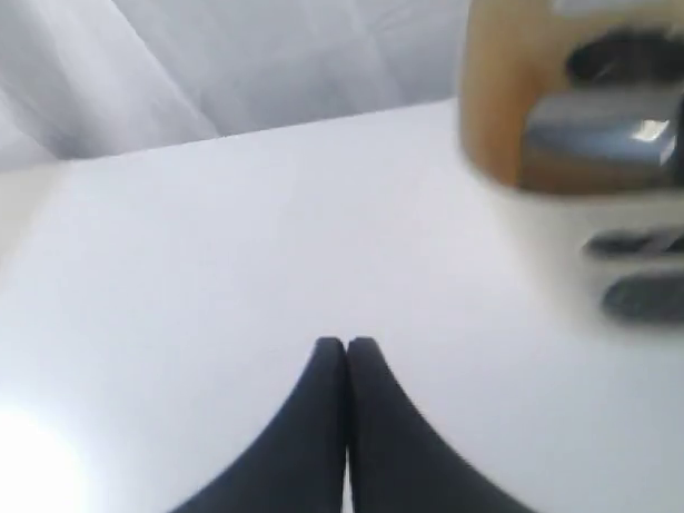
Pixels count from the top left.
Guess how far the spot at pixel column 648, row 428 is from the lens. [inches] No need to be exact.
Maybe 11 inches.
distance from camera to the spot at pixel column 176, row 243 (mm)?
Maybe 529 millimetres.
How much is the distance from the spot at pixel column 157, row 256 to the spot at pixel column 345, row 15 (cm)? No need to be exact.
approx 31 centimetres
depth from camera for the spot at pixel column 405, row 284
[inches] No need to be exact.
The depth is 16 inches.
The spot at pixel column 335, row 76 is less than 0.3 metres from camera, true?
No
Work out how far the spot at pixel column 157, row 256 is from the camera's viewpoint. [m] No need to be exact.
About 0.53 metres from the camera.
